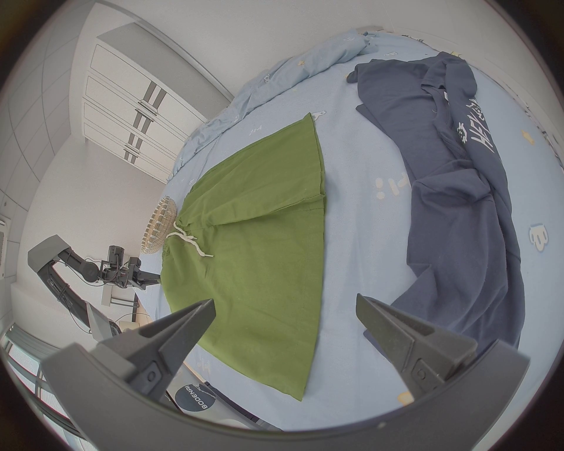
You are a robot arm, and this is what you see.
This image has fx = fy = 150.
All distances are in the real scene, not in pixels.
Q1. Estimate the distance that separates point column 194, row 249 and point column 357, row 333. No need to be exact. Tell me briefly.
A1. Around 0.34 m.

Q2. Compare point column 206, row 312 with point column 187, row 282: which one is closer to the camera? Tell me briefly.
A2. Going with point column 206, row 312.

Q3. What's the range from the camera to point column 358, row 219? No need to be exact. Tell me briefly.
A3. I'd say 0.17 m.

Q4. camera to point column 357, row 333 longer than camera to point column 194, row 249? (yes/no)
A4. no

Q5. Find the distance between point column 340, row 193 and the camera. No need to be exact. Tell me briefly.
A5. Approximately 0.20 m.

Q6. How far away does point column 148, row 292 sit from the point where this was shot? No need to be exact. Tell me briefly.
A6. 0.51 m or so.

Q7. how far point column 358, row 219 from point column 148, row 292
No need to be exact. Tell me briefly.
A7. The distance is about 0.81 m.

